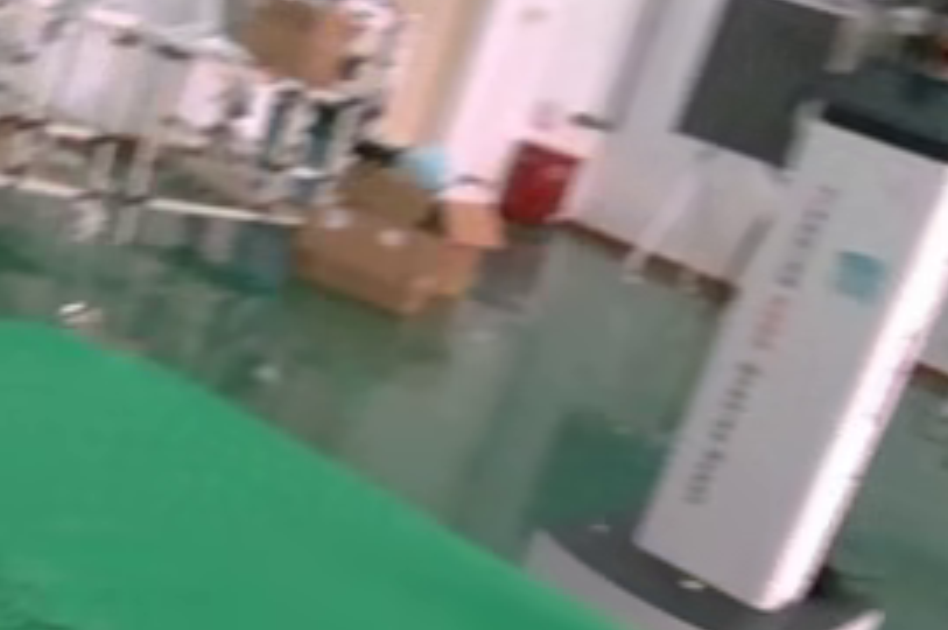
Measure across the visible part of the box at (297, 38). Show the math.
Physical size: about 41.2 cm
Endpoints: (240, 24), (349, 51)
Size in the image = sqrt((349 - 240)^2 + (51 - 24)^2) = 112 px
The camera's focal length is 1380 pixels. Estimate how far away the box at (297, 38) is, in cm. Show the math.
Depth = focal length * physical size / size in the image = 1380 * 41.2 / 112 = 507.6 cm
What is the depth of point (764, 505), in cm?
242.7
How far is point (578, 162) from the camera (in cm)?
702.6
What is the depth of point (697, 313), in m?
6.088
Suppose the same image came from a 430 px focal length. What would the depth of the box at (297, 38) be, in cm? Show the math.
Depth = focal length * physical size / size in the image = 430 * 41.2 / 112 = 158.2 cm
